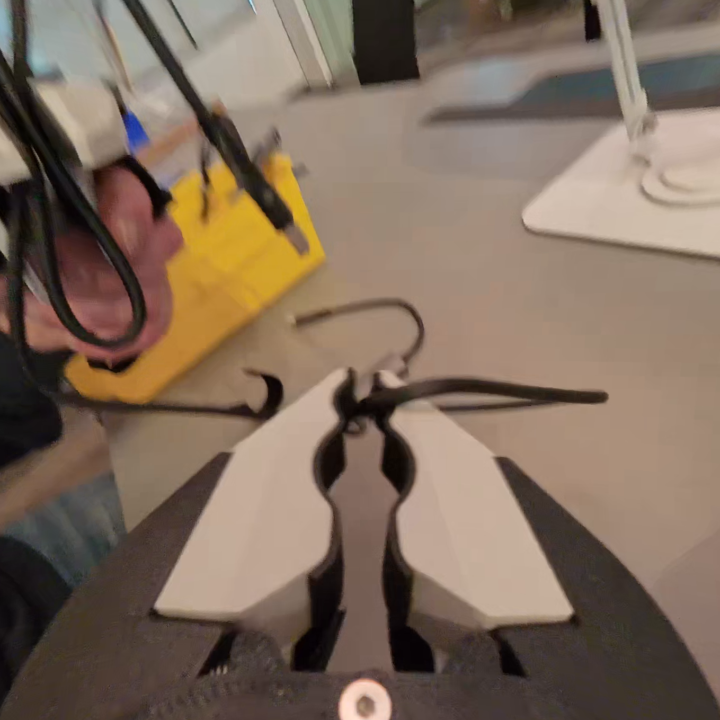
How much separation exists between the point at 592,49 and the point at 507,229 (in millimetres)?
380

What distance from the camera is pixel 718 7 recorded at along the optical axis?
2.262 meters

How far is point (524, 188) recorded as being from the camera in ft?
1.414

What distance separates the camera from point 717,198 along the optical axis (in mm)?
300

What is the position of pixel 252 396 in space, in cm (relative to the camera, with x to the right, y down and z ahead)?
(-9.4, 3.7, 37.4)

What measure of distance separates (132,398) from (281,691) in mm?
452

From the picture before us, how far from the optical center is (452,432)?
3.97 inches

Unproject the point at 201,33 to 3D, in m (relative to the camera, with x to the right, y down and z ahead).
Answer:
(-1.540, -3.071, 4.646)

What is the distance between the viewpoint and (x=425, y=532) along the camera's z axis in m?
0.073

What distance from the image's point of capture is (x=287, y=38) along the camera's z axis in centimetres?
501.2

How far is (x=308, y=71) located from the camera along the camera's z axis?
5.148 metres

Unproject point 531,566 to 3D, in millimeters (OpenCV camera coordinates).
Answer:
(29, 35, 67)

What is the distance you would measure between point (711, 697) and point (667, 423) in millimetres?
195

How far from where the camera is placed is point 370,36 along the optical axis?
4.317 feet

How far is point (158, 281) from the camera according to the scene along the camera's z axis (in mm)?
212

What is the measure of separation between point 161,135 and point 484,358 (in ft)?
6.309

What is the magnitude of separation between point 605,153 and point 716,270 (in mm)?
188
